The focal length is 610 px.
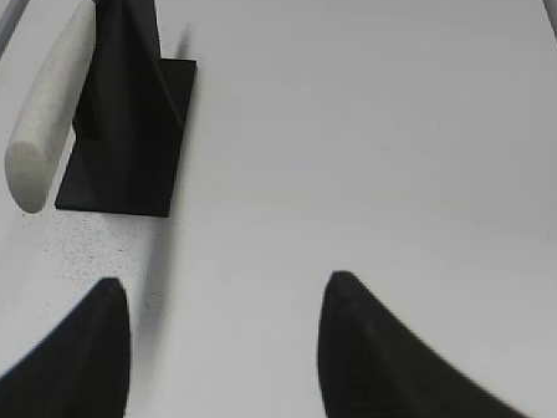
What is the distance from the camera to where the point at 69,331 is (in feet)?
0.31

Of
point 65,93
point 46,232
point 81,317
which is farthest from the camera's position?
point 46,232

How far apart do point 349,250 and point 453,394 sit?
13.14 inches

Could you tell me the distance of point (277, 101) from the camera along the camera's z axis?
19.26 inches

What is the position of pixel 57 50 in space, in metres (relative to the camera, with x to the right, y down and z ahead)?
(-0.109, -0.078, 0.293)

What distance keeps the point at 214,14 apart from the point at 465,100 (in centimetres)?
23.0

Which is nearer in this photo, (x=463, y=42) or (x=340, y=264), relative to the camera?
(x=340, y=264)

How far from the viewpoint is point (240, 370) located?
14.19 inches

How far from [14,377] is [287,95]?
1.417 ft

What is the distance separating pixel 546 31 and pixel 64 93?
44.9cm

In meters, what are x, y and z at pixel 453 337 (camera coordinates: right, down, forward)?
(0.106, 0.078, 0.383)

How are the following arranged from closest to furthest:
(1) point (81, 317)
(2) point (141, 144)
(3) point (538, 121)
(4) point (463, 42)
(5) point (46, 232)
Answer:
(1) point (81, 317) → (5) point (46, 232) → (2) point (141, 144) → (3) point (538, 121) → (4) point (463, 42)

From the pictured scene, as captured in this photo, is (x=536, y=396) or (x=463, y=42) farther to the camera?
(x=463, y=42)

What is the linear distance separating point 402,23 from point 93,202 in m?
0.32

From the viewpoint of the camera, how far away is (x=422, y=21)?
0.56 metres

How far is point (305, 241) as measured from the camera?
415 mm

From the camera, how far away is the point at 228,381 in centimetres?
35.6

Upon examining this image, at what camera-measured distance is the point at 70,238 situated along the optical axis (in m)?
0.40

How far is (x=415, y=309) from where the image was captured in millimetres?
392

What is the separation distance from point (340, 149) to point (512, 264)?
142mm

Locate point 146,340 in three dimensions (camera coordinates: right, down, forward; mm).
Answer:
(-80, 79, 366)

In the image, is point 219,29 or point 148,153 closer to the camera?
point 148,153

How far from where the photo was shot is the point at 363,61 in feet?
1.71
